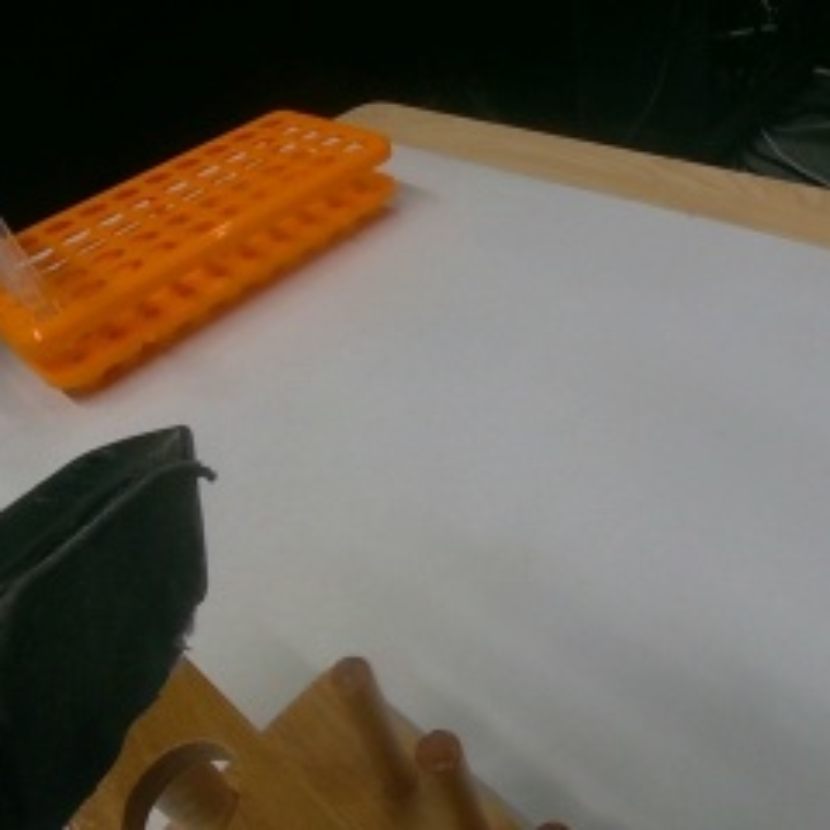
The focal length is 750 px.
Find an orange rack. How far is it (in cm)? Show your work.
Location: (157, 250)
Opposite edges: (8, 343), (359, 128)
Span in the image = √((359 − 8)² + (343 − 128)²) = 412 px
Real span ≈ 24.1 cm
Distance = focal length × real span / span in the image = 750 × 24.1 / 412 = 43.9 cm
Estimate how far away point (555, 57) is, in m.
1.523
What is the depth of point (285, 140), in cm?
48.8
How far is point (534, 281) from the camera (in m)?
0.411
